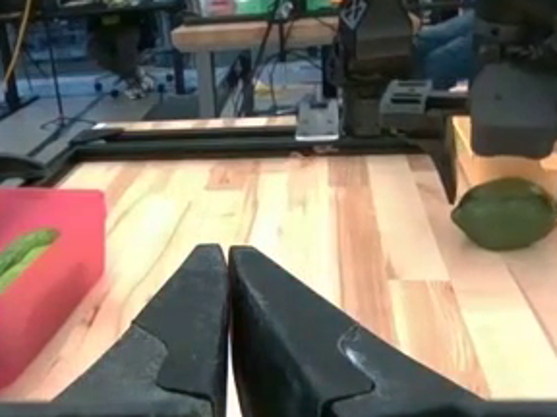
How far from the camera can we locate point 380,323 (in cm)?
43.7

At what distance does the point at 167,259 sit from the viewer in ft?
1.729

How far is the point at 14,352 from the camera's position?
0.373 m

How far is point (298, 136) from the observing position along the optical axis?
756 mm

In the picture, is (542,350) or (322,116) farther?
(322,116)

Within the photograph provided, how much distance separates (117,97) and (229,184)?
11.947 feet

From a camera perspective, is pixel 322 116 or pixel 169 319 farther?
pixel 322 116

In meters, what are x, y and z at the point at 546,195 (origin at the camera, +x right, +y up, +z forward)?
(0.200, 0.011, 0.521)

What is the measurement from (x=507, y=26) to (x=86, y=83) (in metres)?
4.189

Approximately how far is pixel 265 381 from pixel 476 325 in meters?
0.378

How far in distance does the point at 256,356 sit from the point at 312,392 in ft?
0.069

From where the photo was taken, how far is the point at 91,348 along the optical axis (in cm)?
41.3

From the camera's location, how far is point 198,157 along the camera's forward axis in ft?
2.554

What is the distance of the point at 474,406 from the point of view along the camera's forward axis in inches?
1.54

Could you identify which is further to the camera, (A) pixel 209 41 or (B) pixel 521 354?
(A) pixel 209 41

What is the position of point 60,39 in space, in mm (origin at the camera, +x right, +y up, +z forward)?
(-1433, 1116, 3909)

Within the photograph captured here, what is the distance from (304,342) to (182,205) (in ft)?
1.877

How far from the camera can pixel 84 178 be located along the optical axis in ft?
2.376

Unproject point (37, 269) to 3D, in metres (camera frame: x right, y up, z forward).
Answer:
(-0.156, -0.040, 0.388)

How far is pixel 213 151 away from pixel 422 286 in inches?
14.66

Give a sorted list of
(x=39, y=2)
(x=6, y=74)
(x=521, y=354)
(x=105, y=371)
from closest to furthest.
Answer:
(x=105, y=371), (x=521, y=354), (x=39, y=2), (x=6, y=74)

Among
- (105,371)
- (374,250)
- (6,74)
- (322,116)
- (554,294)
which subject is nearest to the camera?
(105,371)

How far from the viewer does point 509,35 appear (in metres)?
0.426
